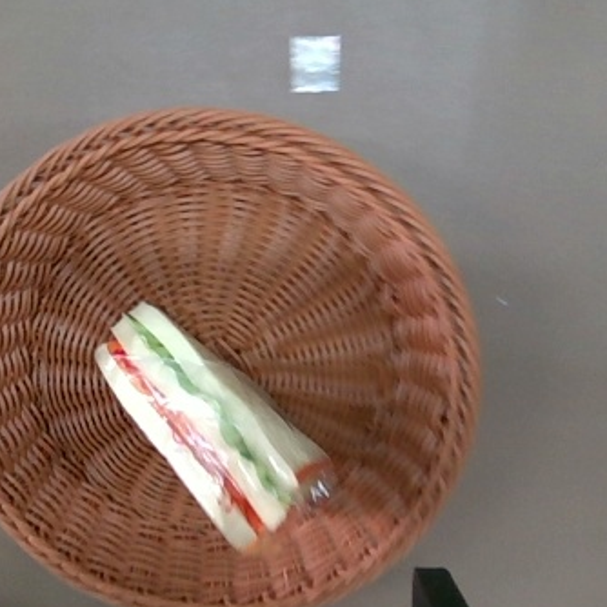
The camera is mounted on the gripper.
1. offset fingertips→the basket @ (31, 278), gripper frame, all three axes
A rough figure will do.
Estimate: 11 cm to the left, 4 cm up and 25 cm forward.
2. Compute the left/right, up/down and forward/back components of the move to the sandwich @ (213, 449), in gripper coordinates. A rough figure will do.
The fingertips will meet the sandwich @ (213, 449) after a gripper-frame move of 1 cm to the left, 4 cm down and 18 cm forward.
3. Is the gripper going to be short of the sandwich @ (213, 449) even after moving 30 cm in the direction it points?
nope
